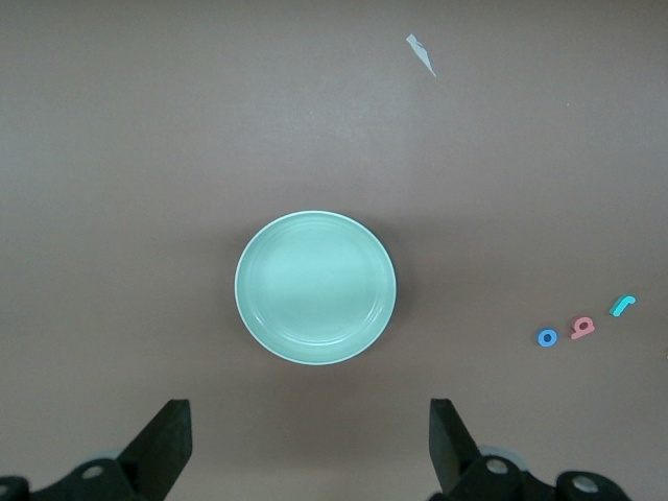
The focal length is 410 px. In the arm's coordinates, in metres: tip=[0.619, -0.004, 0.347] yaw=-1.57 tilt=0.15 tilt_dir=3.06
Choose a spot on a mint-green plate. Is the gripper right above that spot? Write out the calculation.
Mint-green plate: pixel (314, 282)
Going straight down, the gripper lands at: (332, 238)
Error right in the picture ≈ -0.024 m
Error up in the picture ≈ -0.056 m
Picture right, in the arm's axes = (cos(yaw), sin(yaw)) = (cos(-1.57), sin(-1.57)) = (0.001, -1.000)
Picture up, in the arm's axes = (-sin(yaw), cos(yaw)) = (1.000, 0.001)
Move = error right × picture right + error up × picture up = -0.024 × (0.001, -1.000) + (-0.056) × (1.000, 0.001) = (-0.056, 0.024) m
Goal = tip + move = (0.619, -0.004) + (-0.056, 0.024) = (0.563, 0.020) m
Distance to move = √((-0.056)² + 0.024²) = 0.061 m
Lined up (within 0.02 m)? 0.061 ≥ 0.02, so no
